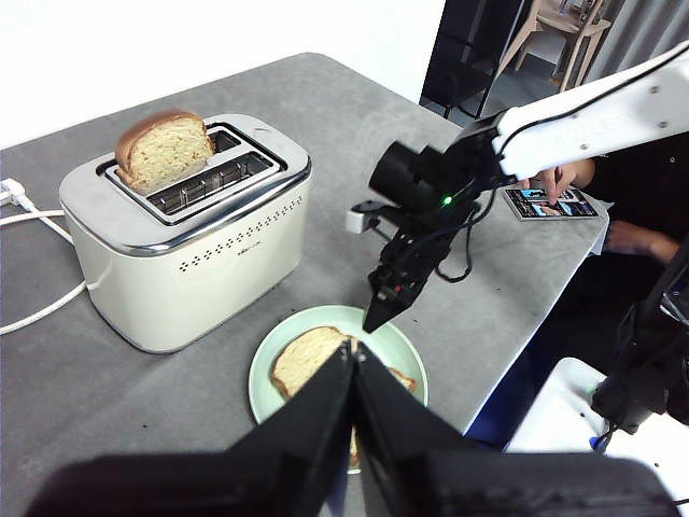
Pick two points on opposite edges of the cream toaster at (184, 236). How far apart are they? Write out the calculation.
Real span ≈ 25.6 cm
Endpoints: (82, 274), (308, 192)
Span in the image = √((308 − 82)² + (274 − 192)²) = 240 px
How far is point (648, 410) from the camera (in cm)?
55.6
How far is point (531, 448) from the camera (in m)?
0.557
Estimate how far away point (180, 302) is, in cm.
49.7
